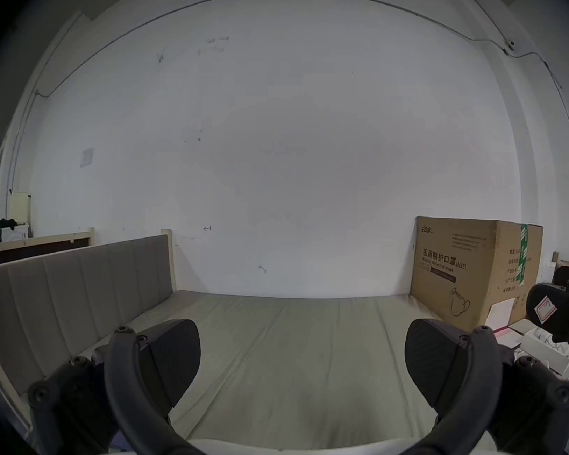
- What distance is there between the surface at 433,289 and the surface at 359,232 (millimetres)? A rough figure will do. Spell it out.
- Five hundred forty-one millimetres
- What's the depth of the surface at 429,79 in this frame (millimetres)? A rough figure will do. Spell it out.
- Nine hundred fifty-seven millimetres
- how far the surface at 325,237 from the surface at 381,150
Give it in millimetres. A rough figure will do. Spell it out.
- Six hundred thirty-four millimetres
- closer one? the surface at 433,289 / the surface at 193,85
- The surface at 433,289
